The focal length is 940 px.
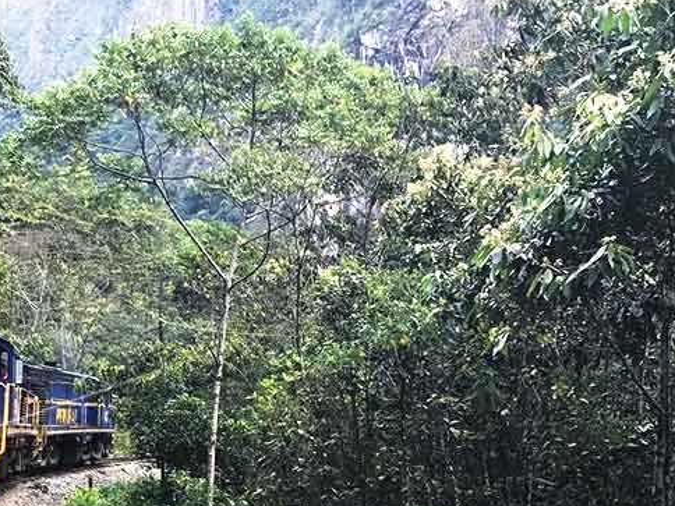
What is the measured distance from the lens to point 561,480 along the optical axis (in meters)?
9.68

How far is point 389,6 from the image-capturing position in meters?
50.9

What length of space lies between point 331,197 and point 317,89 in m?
3.11

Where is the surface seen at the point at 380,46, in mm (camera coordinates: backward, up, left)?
(-48531, 10708, -2196)

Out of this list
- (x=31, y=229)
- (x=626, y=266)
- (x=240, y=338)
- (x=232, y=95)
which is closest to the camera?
(x=626, y=266)

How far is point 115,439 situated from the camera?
108 feet

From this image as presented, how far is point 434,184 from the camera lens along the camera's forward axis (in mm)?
10441

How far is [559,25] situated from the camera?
1059 cm

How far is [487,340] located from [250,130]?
7.87m

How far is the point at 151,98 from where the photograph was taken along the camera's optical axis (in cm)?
1480

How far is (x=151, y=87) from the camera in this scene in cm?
1471

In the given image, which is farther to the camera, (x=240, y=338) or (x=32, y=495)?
(x=240, y=338)

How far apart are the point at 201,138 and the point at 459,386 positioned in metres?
6.95

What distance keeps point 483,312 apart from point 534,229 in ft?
3.63

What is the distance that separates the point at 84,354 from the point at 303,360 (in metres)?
21.7

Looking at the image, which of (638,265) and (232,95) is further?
(232,95)

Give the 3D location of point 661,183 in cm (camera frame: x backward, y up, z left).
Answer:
(-655, 48, -221)

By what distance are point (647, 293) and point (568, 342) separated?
1.13 metres

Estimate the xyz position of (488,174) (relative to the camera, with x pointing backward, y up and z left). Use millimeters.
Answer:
(-8227, 681, -1310)

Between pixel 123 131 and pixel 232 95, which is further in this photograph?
pixel 123 131

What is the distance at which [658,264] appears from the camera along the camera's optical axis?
7239 mm

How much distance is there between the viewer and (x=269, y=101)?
1516 centimetres

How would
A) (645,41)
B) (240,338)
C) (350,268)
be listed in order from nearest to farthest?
(645,41) → (350,268) → (240,338)
